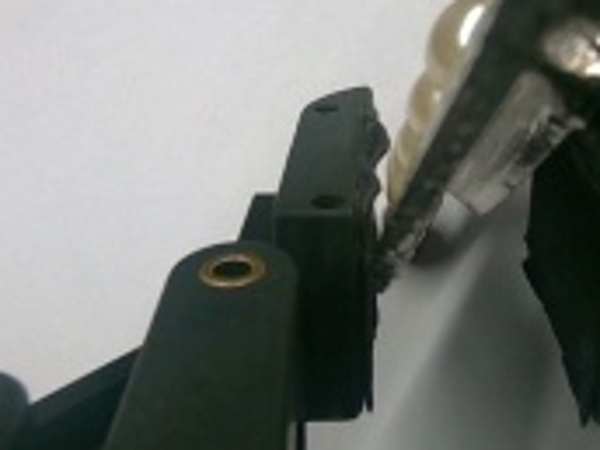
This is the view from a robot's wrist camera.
Operator: Distance of pixel [434, 357] from camera < 20 cm? Yes or no?
Robot: yes
Operator: Is pixel [322, 33] nearer to the camera than pixel [225, 329], or the other way round?
Robot: pixel [225, 329]
Operator: Given 29 cm, is pixel [235, 200] nearer the camera than that? Yes or no?
Robot: yes
Operator: Tell me the distance from the viewpoint to pixel [486, 277]. (in cm)
Robot: approx. 12.7 cm
Operator: Next, the distance between pixel [225, 329] and pixel [322, 33]. (in cm)
Robot: approx. 11.3 cm
Operator: Ranking pixel [326, 392] and pixel [249, 375] by distance from the camera, which comes out farther?
Robot: pixel [326, 392]
Operator: In the actual world, pixel [249, 375] is how far from pixel [326, 392]? (in cm)
Robot: approx. 2.5 cm
